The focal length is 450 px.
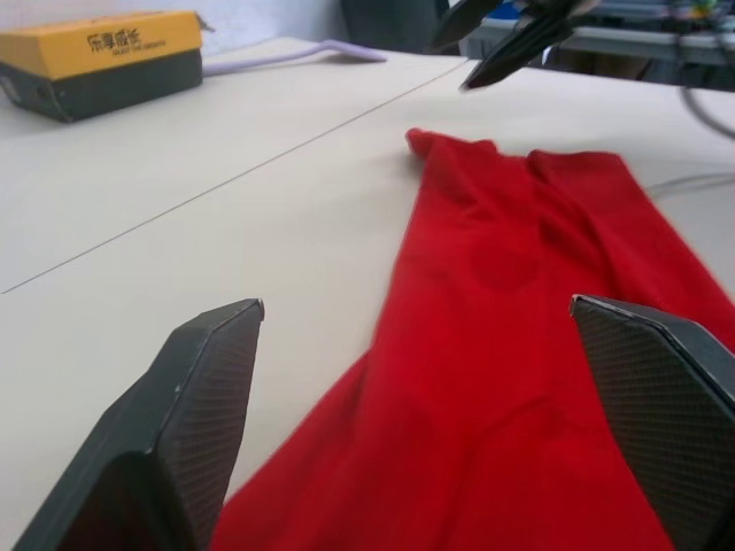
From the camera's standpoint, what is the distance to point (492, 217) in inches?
10.70

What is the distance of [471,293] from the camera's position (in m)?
0.217

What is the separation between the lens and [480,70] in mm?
348

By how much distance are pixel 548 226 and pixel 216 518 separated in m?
0.243

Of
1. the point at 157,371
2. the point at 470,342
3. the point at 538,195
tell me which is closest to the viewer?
the point at 157,371

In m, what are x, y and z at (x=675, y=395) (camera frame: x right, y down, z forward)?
(0.046, 0.018, 0.067)

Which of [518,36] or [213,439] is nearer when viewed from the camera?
[213,439]

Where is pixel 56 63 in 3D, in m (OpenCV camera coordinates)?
(-0.307, -0.208, 0.439)

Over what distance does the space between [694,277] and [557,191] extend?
0.318 ft

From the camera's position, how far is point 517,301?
21.4 cm

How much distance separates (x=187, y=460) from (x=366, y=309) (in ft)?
0.574

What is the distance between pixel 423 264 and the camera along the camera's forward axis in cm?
23.7

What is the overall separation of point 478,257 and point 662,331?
170 millimetres

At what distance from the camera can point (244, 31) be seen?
72.1 centimetres

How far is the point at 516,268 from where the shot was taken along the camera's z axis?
0.233 m

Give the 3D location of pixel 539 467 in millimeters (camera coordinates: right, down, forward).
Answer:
(56, 63, 147)

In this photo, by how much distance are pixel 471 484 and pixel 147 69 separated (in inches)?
21.76

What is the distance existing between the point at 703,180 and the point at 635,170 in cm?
4.7

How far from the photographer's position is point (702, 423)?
6.2 centimetres

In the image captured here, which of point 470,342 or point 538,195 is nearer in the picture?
point 470,342

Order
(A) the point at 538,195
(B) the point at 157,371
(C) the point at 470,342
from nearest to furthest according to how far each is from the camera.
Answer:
(B) the point at 157,371
(C) the point at 470,342
(A) the point at 538,195

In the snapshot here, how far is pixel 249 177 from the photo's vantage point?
14.60 inches

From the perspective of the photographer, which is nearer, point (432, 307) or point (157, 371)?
point (157, 371)
